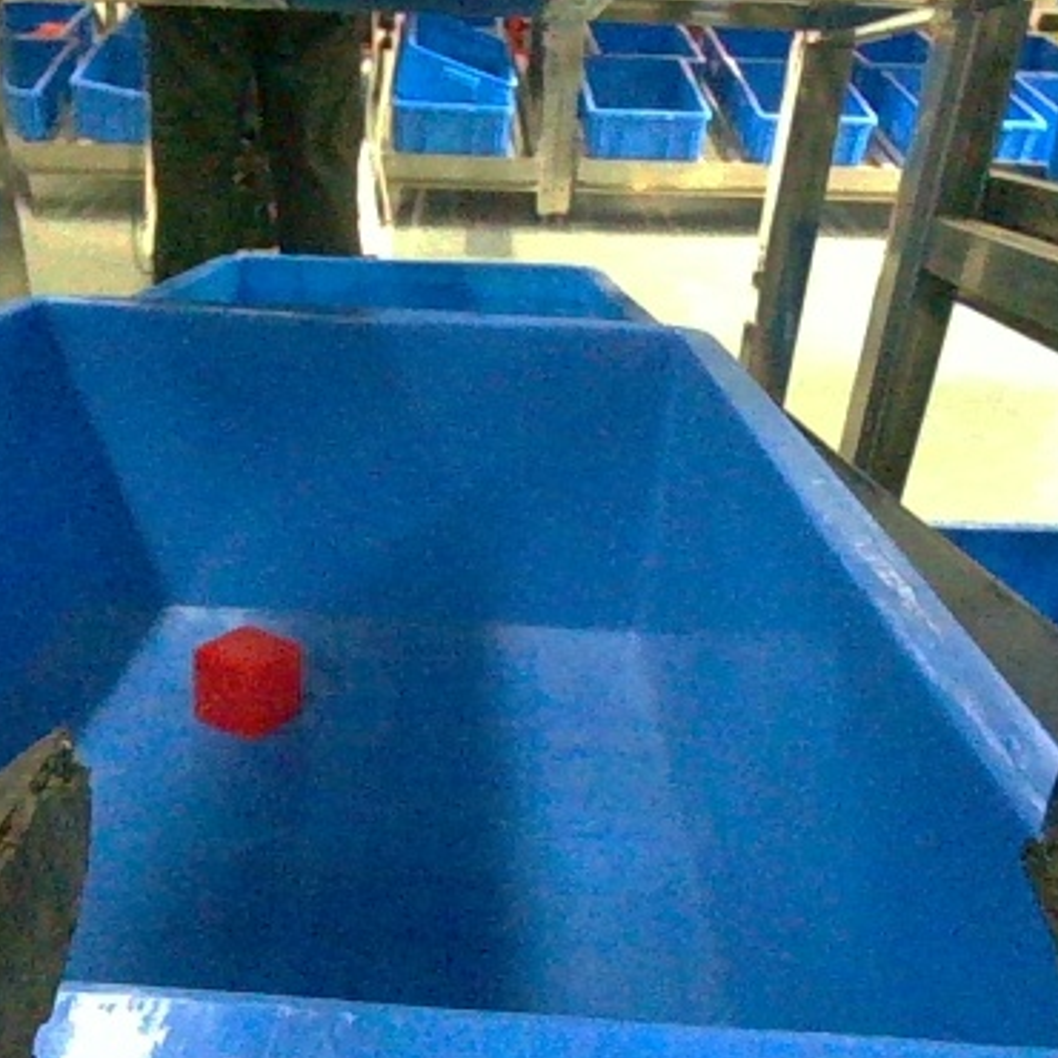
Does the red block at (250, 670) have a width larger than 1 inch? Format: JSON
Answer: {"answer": true}
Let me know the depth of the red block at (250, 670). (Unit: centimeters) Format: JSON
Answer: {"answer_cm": 50.3}
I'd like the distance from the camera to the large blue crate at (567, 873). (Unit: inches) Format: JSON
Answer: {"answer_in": 17.3}
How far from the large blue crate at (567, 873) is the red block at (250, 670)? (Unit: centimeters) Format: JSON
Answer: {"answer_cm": 16.4}
